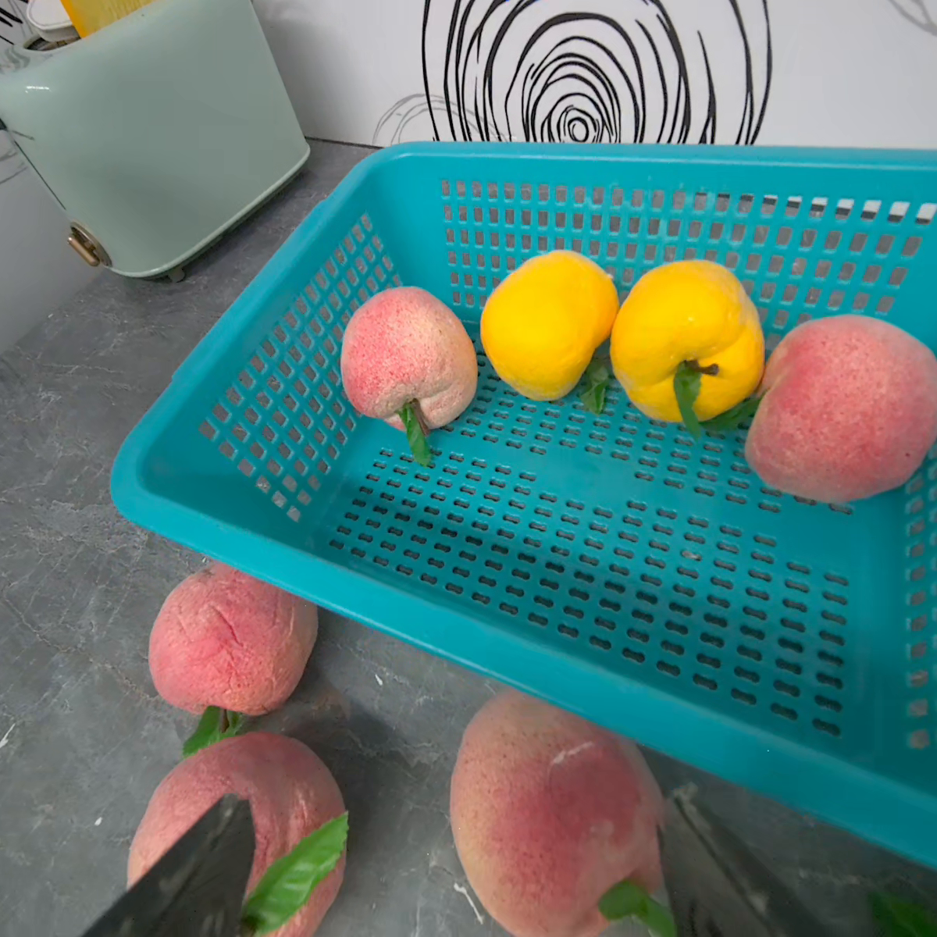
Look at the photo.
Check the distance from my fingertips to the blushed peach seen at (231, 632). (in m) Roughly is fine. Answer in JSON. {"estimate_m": 0.15}
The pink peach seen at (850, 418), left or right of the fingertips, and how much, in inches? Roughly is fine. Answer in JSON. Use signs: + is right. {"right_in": 6}
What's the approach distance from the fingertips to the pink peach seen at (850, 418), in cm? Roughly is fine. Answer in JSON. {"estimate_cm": 14}
